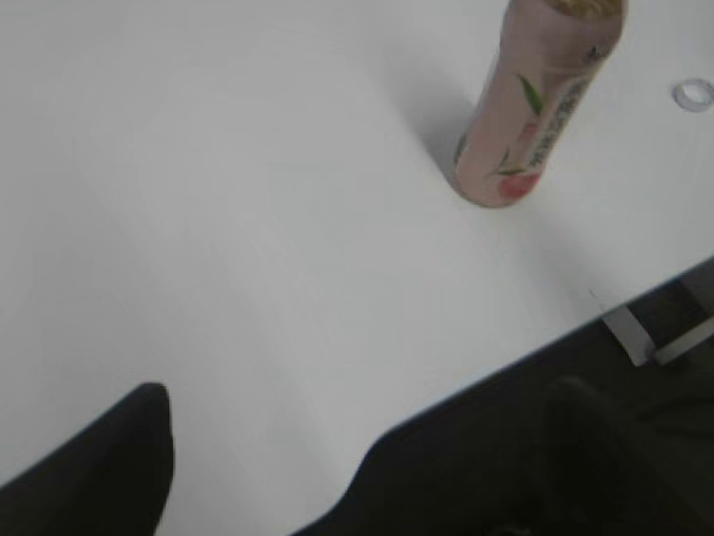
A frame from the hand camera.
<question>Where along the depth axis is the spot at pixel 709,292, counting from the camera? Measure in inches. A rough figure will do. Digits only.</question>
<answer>45</answer>
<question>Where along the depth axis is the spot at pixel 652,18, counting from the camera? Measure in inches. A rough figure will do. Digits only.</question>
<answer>22</answer>
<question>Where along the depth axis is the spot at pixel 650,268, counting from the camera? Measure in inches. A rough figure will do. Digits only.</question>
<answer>17</answer>
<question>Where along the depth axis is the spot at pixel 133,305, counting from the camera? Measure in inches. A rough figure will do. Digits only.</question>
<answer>15</answer>
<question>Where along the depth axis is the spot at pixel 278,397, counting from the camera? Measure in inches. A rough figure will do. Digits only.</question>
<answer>15</answer>
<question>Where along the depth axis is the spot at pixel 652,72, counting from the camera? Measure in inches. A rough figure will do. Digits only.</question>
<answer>21</answer>
